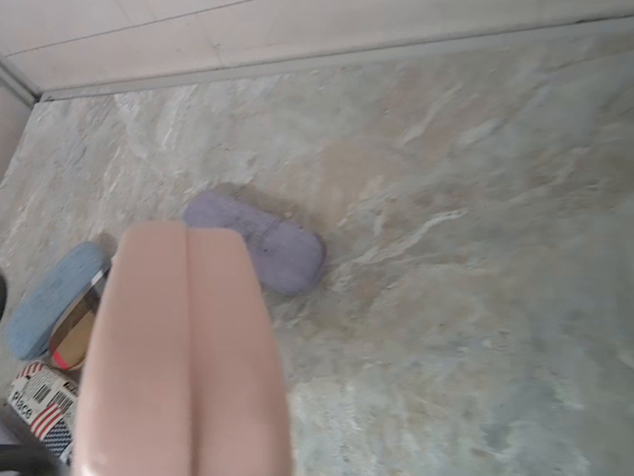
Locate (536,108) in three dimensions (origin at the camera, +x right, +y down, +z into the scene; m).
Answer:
(0.171, -0.102, 0.451)

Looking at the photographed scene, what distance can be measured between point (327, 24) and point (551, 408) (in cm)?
37.9

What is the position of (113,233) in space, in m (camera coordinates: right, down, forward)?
(-0.261, -0.004, 0.526)

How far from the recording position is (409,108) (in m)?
0.483

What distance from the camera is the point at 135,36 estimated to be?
21.55 inches

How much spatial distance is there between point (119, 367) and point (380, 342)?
35.1 centimetres

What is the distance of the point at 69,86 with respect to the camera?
0.659 metres

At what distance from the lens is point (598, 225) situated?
0.405 meters

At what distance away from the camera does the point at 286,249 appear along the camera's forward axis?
423 millimetres

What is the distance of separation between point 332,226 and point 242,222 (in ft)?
0.282

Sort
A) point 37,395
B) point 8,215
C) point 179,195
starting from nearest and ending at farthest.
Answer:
1. point 37,395
2. point 179,195
3. point 8,215

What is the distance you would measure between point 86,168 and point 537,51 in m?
0.529

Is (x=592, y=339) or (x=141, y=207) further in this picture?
(x=141, y=207)

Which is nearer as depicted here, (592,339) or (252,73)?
(592,339)

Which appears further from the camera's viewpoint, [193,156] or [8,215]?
[8,215]

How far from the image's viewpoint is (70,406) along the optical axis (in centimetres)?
41.3

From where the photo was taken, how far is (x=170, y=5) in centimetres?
49.7

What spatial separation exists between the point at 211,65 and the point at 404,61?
239 mm

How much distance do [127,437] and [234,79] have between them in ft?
1.827

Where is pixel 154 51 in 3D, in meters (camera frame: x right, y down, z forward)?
(-0.219, -0.237, 0.567)

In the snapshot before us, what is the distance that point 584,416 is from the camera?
0.359 metres

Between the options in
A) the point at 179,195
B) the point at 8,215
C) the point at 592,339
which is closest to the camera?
the point at 592,339

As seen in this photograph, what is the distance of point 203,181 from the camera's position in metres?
0.519
